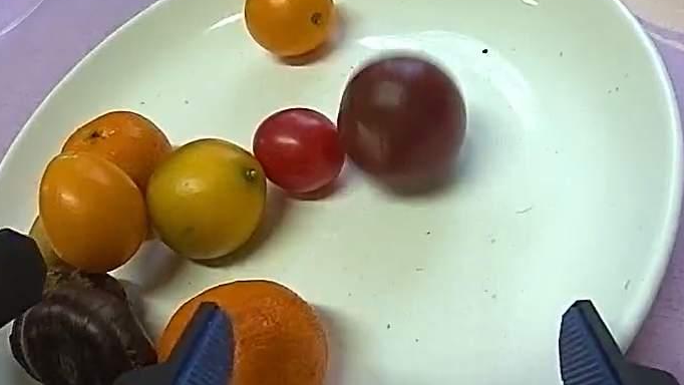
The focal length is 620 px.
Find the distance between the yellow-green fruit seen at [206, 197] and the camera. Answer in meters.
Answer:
0.182
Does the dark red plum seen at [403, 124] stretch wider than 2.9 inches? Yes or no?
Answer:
No.
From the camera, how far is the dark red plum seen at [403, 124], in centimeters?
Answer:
17.9
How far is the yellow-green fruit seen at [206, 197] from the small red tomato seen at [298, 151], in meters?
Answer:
0.034
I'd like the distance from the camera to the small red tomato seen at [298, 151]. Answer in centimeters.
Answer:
19.8
